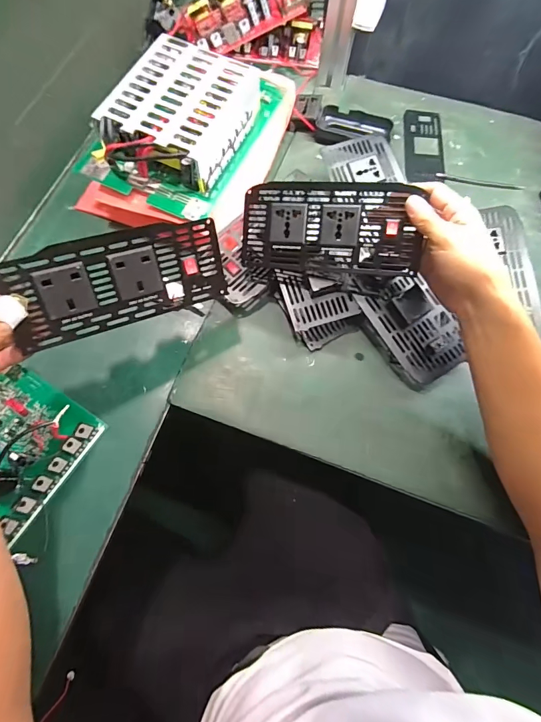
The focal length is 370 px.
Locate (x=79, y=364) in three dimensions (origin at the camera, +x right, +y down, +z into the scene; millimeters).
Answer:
(-225, 3, 429)

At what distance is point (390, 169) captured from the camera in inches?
19.12

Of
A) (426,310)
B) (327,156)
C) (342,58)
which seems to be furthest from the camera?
(342,58)

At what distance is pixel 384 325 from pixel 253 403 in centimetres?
17.7

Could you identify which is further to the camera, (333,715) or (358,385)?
(358,385)

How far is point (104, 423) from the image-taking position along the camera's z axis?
421 millimetres

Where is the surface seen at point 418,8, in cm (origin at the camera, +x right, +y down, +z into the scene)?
(20.9, -50.1, 51.2)

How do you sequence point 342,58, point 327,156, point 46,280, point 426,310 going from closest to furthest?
point 46,280
point 426,310
point 327,156
point 342,58

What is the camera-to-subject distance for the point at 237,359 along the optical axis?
0.449 m

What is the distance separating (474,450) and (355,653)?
0.828 feet

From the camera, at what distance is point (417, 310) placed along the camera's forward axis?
1.397 feet

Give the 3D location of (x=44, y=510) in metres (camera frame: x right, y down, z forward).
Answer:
(-0.237, 0.155, 0.387)

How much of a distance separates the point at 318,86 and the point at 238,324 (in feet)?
1.393

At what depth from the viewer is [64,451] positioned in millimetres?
390

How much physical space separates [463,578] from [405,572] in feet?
0.352

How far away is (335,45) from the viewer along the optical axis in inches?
20.49

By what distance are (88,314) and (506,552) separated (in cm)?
56.5

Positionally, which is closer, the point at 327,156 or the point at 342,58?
the point at 327,156

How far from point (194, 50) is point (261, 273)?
0.966 ft

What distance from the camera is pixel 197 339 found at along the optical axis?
1.489 feet

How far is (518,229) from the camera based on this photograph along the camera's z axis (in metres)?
0.460

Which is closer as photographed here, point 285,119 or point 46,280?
point 46,280

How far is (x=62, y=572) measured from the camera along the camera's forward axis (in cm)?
37.4
